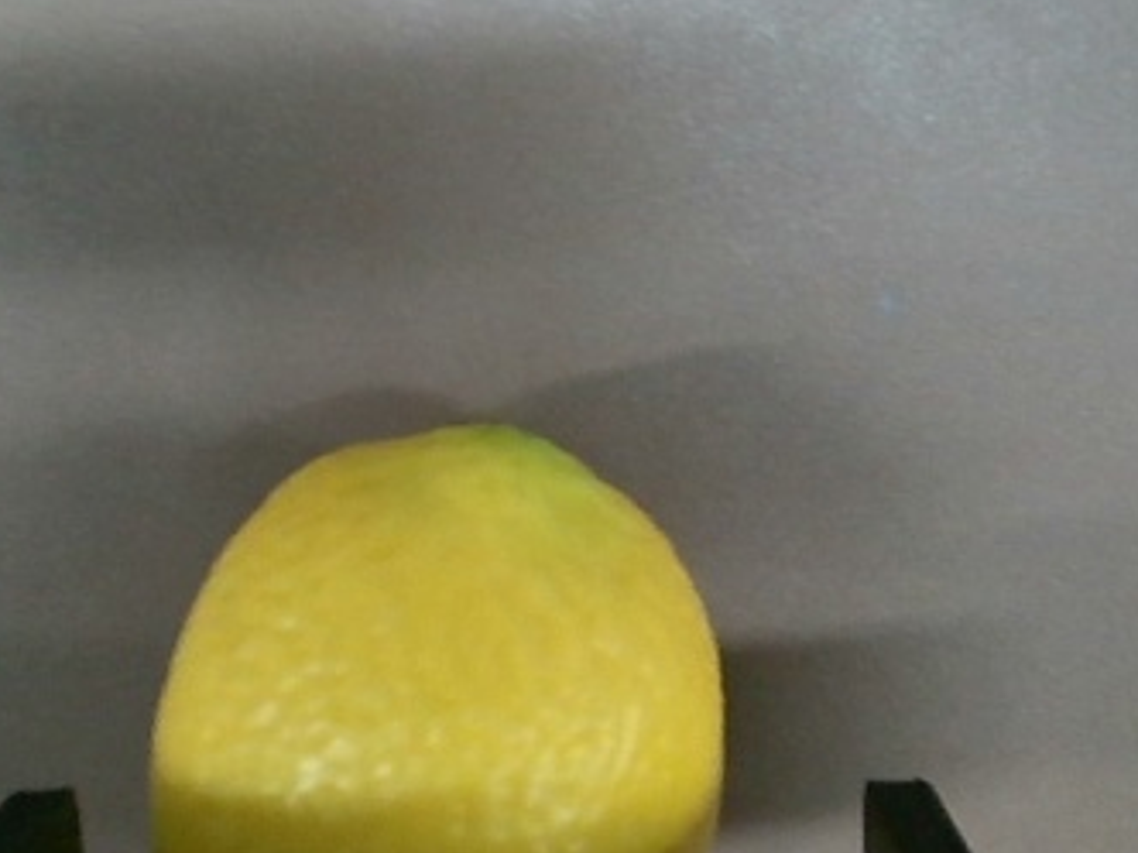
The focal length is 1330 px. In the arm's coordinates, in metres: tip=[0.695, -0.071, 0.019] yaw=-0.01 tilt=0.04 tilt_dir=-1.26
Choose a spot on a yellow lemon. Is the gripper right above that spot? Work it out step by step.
Yellow lemon: at (437, 779)
Spot straight below the gripper: (476, 803)
Gap right in the picture: about -0.002 m
Gap up in the picture: about 0.022 m
Picture right, in the arm's axes = (cos(yaw), sin(yaw)) = (cos(-0.01), sin(-0.01)) = (1.000, -0.010)
Picture up, in the arm's axes = (-sin(yaw), cos(yaw)) = (0.010, 1.000)
Move = gap right * picture right + gap up * picture up = -0.002 * (1.000, -0.010) + 0.022 * (0.010, 1.000) = (-0.002, 0.022) m
Target = tip + move = (0.695, -0.071) + (-0.002, 0.022) = (0.693, -0.049) m
Length of the move = sqrt((-0.002)^2 + 0.022^2) = 0.022 m
Lined up (within 0.02 m)? 0.022 >= 0.02, so no
